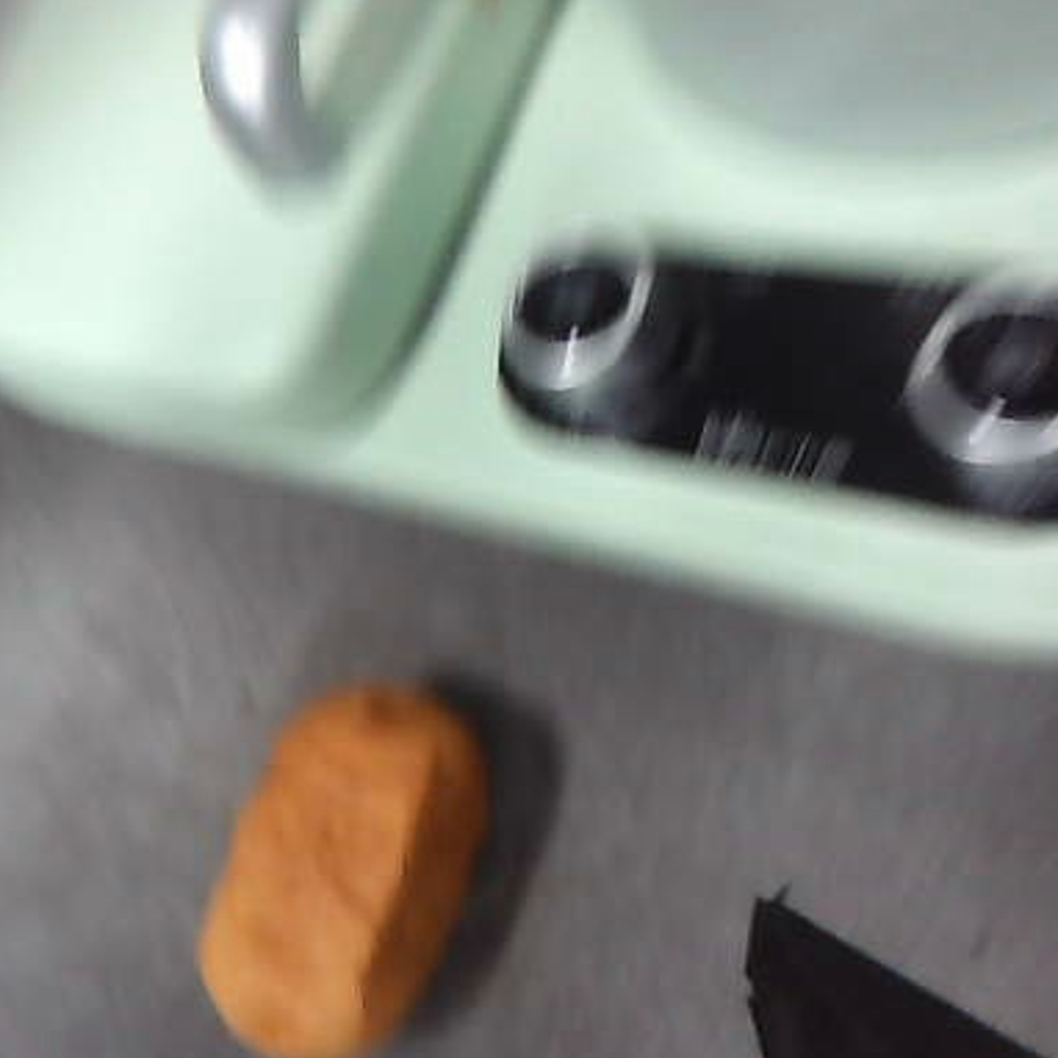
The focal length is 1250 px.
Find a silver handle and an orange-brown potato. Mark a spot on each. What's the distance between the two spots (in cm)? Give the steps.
Silver handle: at (250, 56), depth ≈ 26.6 cm
Orange-brown potato: at (361, 832), depth ≈ 28.5 cm
Difference in the image plane ≈ 16.9 cm
Depth difference = 28.5 − 26.6 = 1.9 cm
Distance = √(difference in the image plane² + depth difference²) = √(16.9² + 1.9²) = 17.0 cm
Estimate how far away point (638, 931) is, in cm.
29.2
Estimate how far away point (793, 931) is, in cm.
11.3
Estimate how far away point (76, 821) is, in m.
0.392
